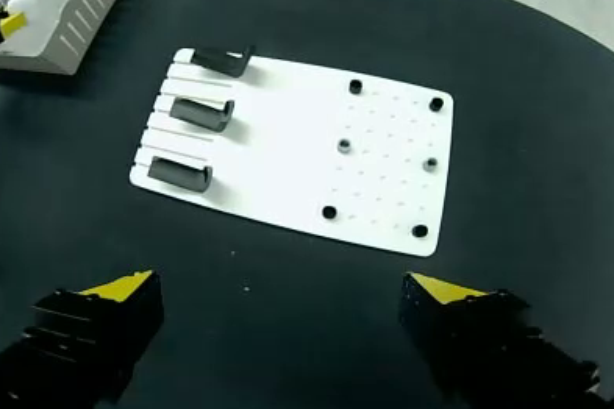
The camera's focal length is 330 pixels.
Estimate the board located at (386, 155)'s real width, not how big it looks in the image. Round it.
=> 16 centimeters
